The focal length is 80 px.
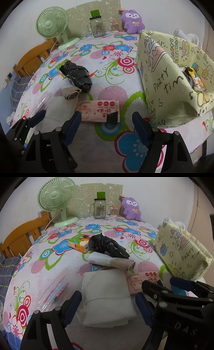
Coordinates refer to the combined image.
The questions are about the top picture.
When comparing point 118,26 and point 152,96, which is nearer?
point 152,96

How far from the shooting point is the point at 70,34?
50.7 cm

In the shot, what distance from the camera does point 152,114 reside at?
9.9 cm

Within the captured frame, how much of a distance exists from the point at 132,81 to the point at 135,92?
3.3cm

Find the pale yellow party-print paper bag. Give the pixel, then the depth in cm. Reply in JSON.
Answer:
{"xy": [167, 79], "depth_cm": 5.9}

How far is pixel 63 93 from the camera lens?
0.445 ft

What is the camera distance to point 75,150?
106mm

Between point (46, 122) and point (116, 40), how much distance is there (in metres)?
0.405

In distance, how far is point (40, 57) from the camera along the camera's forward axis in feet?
2.016

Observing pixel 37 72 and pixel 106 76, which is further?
pixel 37 72

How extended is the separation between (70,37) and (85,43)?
287mm

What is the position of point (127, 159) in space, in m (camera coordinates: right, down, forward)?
(0.032, 0.102, 0.088)

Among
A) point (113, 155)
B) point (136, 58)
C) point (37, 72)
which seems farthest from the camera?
point (37, 72)

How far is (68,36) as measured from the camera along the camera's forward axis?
514mm

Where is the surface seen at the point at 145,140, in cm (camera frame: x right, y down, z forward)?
(3.9, 4.9, 6.4)

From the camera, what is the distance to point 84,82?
6.28 inches

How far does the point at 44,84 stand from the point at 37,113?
156mm

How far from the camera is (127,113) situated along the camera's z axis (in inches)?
5.29
